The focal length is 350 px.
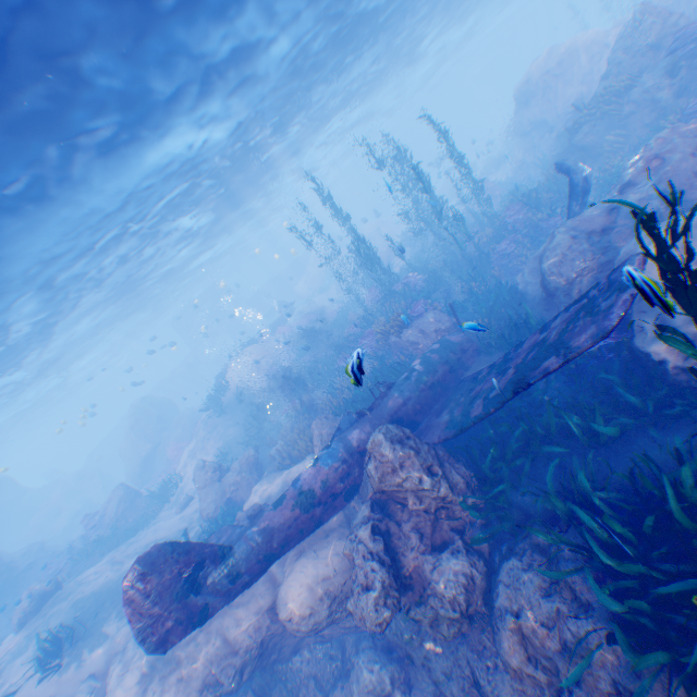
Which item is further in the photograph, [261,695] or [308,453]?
[308,453]

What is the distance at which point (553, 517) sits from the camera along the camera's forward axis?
19.2 feet

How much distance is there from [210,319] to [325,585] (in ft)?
154

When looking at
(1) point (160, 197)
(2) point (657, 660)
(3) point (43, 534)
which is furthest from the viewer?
(3) point (43, 534)

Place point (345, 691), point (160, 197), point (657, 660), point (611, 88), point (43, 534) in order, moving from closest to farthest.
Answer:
1. point (657, 660)
2. point (345, 691)
3. point (611, 88)
4. point (160, 197)
5. point (43, 534)

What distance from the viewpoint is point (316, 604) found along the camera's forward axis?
715 centimetres

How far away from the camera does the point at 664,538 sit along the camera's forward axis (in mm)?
4465

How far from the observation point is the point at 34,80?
26.4 feet

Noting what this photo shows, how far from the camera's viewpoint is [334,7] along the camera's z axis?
1479 centimetres

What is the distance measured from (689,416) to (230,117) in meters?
19.3

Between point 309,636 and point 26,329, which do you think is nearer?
point 309,636

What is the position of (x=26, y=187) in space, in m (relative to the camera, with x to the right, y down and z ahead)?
(-9.88, -4.93, 10.70)

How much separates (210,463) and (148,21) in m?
15.0

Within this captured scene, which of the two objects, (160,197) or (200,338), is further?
(200,338)

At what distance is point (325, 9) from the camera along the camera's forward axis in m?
14.4

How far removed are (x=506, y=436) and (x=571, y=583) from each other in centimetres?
283

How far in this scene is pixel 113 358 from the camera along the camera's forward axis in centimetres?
5300

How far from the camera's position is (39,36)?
7.36 m

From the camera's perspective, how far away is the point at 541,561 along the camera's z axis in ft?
17.2

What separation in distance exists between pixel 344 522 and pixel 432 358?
5.19 m

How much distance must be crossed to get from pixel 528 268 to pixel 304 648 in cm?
1350

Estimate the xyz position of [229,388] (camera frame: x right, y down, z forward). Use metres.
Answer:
(-8.12, 2.71, 23.72)

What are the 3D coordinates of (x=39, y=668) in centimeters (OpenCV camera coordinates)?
(-916, 949, 1034)
